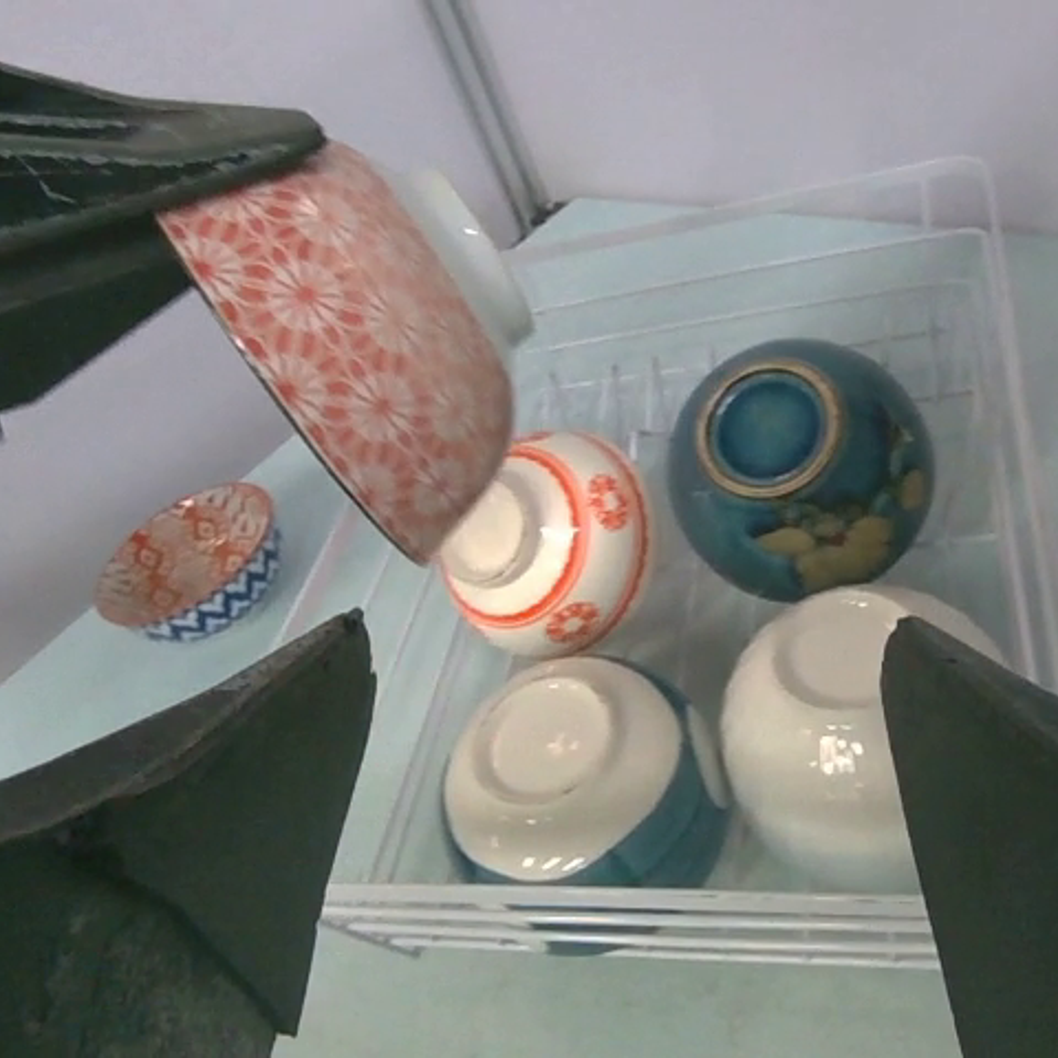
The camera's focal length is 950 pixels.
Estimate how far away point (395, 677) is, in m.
0.527
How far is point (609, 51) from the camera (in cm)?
71.9
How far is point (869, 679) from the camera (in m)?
0.324
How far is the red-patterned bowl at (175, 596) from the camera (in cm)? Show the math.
Real size ≈ 11.2 cm
Edges: (111, 623), (273, 515)
Size in pixels = √((273 - 111)² + (623 - 515)²) = 195 px
Distance from the camera = focal length × real size / size in pixels = 950 × 11.2 / 195 = 54.6 cm
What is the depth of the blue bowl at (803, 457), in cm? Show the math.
Real size ≈ 11.5 cm
Edges: (671, 501), (926, 432)
Size in pixels = √((926 - 671)² + (501 - 432)²) = 264 px
Distance from the camera = focal length × real size / size in pixels = 950 × 11.5 / 264 = 41.4 cm
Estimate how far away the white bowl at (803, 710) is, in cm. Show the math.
Real size ≈ 10.5 cm
Edges: (794, 864), (895, 589)
Size in pixels = √((895 - 794)² + (864 - 589)²) = 293 px
Distance from the camera = focal length × real size / size in pixels = 950 × 10.5 / 293 = 34.0 cm
